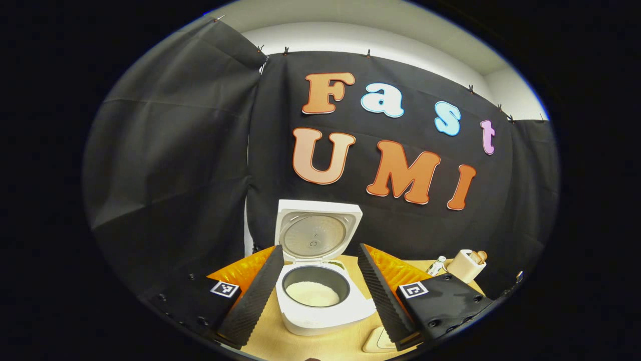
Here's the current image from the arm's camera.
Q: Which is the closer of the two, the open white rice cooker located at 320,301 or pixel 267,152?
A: open white rice cooker located at 320,301
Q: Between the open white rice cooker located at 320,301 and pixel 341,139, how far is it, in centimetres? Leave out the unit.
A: 77.2
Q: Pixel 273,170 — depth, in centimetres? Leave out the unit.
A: 87.6
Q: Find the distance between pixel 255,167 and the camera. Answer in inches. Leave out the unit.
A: 34.3
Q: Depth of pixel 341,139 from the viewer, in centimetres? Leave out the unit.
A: 74.4
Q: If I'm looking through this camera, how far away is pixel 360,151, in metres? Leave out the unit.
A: 0.737
